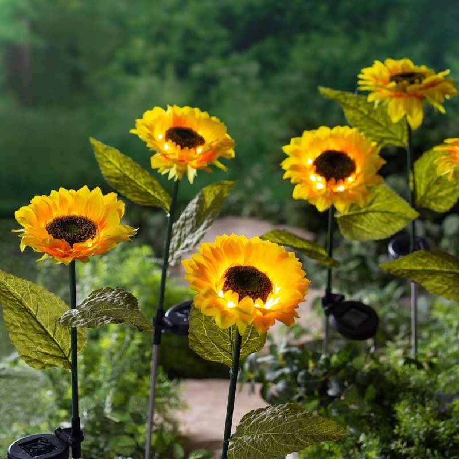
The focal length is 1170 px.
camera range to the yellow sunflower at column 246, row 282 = 4 ft
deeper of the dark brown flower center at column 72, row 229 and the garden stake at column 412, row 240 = The garden stake
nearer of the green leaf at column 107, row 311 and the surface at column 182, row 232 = The green leaf at column 107, row 311
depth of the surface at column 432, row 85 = 6 ft
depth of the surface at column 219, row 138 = 6 ft
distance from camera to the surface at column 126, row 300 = 5 ft
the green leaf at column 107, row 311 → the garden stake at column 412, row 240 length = 3 ft
